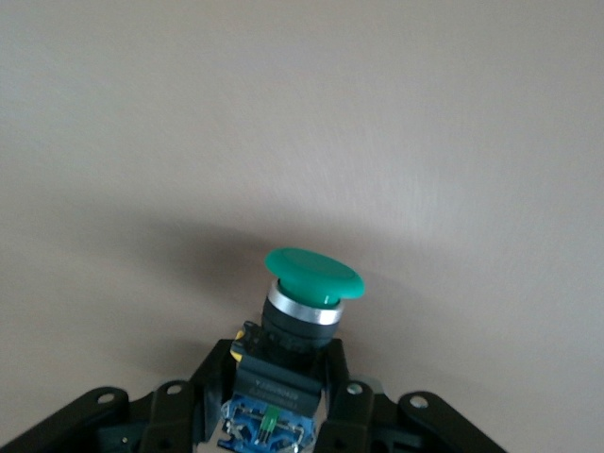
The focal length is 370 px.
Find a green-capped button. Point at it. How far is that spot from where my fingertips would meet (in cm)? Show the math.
Where the fingertips would meet: pixel (280, 360), depth ≈ 16.4 cm
Green-capped button: pixel (313, 278), depth ≈ 13.7 cm
Forward = object depth - fingertip depth = 13.7 - 16.4 = -2.7 cm
Right of the fingertips ≈ 1.4 cm
Down from the fingertips ≈ -4.1 cm
Total distance = √(forward² + right² + down²) = √((-2.7)² + 1.4² + (-4.1)²) = 5.1 cm
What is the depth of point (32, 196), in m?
0.19
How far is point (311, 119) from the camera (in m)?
0.18
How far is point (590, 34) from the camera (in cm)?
17.5
